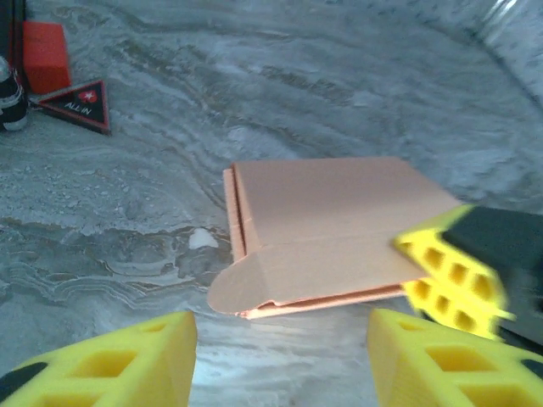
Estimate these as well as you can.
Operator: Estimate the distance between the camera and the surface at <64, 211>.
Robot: 237 millimetres
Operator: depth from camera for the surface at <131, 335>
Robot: 75 millimetres
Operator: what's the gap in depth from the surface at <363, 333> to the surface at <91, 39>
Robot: 90 millimetres
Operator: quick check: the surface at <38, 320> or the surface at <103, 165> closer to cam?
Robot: the surface at <38, 320>
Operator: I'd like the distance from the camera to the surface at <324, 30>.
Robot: 495 millimetres
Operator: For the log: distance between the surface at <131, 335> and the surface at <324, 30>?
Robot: 521 millimetres
